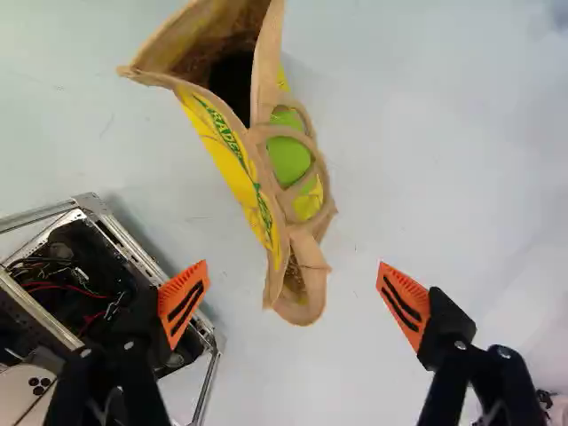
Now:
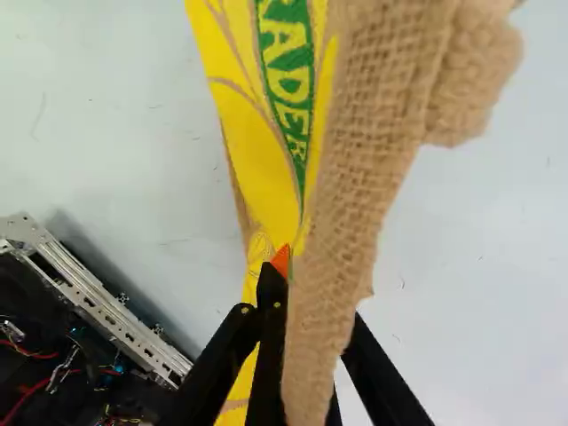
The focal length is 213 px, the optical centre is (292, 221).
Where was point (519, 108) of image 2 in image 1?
[414, 133]
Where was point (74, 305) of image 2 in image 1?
[125, 260]
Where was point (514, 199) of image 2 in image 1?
[418, 189]
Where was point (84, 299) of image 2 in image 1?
[131, 256]
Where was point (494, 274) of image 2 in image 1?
[413, 240]
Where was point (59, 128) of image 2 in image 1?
[121, 136]
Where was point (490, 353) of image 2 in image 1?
hidden
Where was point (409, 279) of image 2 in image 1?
[358, 244]
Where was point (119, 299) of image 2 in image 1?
[153, 260]
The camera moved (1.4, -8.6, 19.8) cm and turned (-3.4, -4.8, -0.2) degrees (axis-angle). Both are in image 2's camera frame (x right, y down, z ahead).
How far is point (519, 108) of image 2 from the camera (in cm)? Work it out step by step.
Same point in image 1: (414, 133)
Lens distortion: too large to triangulate
Estimated depth ≈ 31.7 cm
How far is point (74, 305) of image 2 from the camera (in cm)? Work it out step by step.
Same point in image 1: (125, 260)
Lens distortion: too large to triangulate
Estimated depth ≈ 36.5 cm
